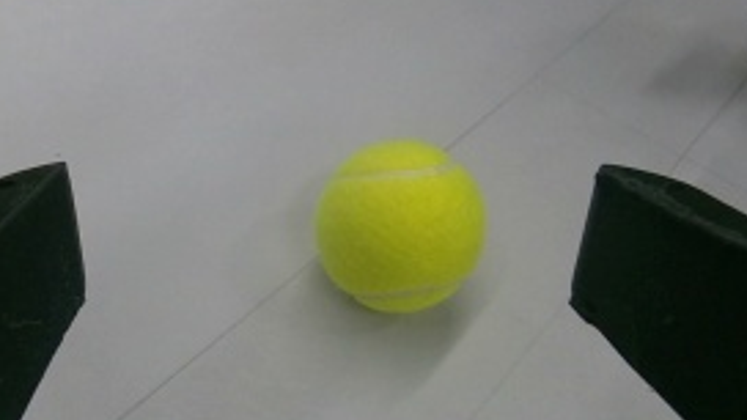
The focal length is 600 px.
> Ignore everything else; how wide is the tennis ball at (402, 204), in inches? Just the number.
2.4
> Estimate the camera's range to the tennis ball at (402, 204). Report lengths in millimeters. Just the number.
209
